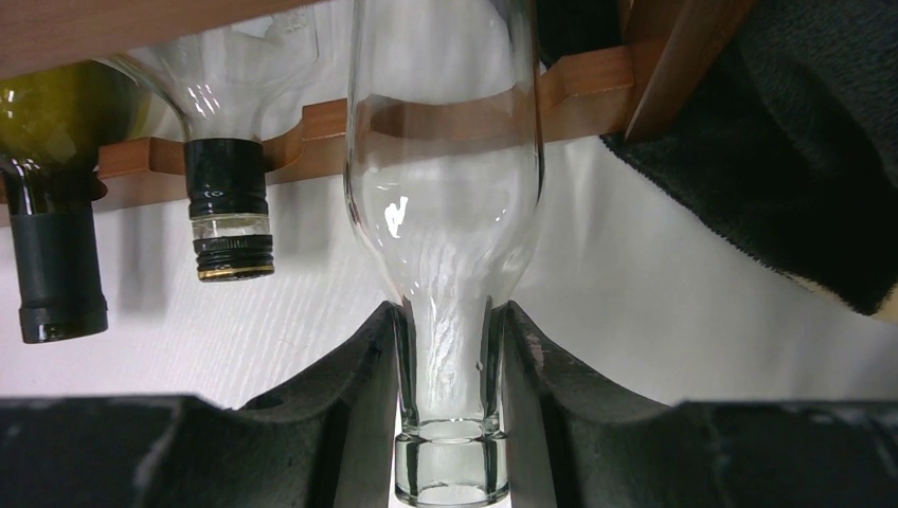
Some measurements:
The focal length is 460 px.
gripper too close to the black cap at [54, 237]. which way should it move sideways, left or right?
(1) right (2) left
(1) right
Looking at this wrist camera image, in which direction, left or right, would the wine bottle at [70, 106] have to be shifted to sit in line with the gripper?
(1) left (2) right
(2) right
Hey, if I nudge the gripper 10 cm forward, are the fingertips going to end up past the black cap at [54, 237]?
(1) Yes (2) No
(1) Yes
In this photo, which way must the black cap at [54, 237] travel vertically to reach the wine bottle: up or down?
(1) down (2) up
(2) up
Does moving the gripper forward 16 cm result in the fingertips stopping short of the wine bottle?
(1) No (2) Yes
(1) No
